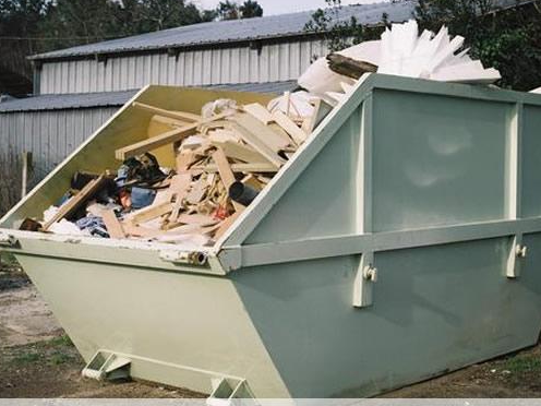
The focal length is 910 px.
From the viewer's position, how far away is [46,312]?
8.43m

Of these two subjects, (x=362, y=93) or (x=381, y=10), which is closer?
(x=362, y=93)

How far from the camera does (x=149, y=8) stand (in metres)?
45.0

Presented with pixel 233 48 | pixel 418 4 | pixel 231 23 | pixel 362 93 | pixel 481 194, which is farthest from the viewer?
pixel 231 23

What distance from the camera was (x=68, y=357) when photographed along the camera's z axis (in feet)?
20.3

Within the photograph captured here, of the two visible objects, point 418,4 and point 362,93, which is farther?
point 418,4

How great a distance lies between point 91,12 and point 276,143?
40.4 meters

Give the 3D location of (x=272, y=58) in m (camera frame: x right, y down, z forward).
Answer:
(0.03, -2.87, 18.03)

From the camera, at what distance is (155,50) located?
67.9ft

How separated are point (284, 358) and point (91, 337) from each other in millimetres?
1434

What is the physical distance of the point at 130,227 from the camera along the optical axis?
16.0 ft

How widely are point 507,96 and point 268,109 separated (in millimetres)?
1549

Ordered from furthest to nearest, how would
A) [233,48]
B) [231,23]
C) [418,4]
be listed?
[231,23]
[233,48]
[418,4]

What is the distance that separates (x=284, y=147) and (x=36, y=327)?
3.61m

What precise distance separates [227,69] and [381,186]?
1458 centimetres

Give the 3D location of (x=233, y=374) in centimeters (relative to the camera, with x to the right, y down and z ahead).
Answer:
(-19, 88, 467)

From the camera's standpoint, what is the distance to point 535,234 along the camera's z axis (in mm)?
6239

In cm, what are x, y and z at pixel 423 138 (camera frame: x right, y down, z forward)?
(88, -37, 520)

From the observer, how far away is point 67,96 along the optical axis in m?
21.9

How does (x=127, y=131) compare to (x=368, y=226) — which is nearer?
(x=368, y=226)

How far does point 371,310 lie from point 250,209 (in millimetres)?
1079

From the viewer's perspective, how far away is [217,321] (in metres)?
4.43

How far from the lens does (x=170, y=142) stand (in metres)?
5.55
